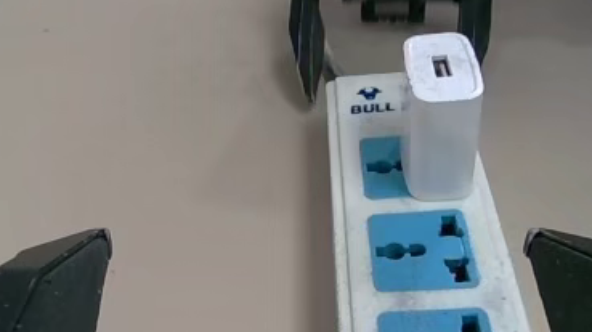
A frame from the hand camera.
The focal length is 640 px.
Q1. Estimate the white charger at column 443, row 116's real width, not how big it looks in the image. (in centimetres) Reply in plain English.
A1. In reality, the white charger at column 443, row 116 is 2.4 centimetres wide.

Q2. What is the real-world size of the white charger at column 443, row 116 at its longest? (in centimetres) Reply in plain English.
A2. The estimate for the length of the white charger at column 443, row 116 is 5.7 centimetres.

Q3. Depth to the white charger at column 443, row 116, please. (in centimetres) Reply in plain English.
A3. In camera coordinates, the white charger at column 443, row 116 has a depth of 19.8 centimetres.

